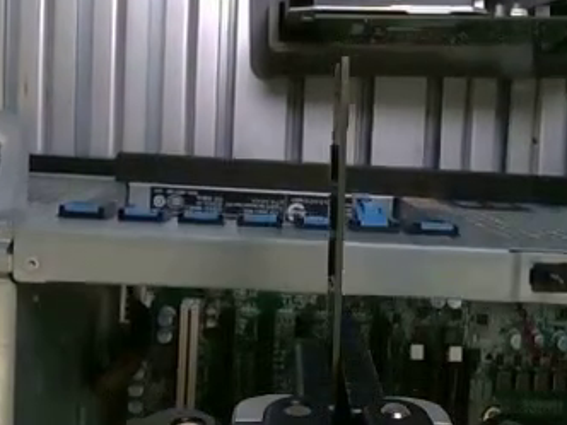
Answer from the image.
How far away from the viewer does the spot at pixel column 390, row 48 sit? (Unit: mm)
356 mm

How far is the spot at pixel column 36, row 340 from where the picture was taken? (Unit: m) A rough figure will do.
0.24 m

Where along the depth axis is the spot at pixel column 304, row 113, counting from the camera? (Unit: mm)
376 mm

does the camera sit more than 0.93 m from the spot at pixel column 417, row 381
No

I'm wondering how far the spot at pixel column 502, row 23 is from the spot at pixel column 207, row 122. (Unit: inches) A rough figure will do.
6 in

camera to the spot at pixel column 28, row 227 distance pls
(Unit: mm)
209 mm

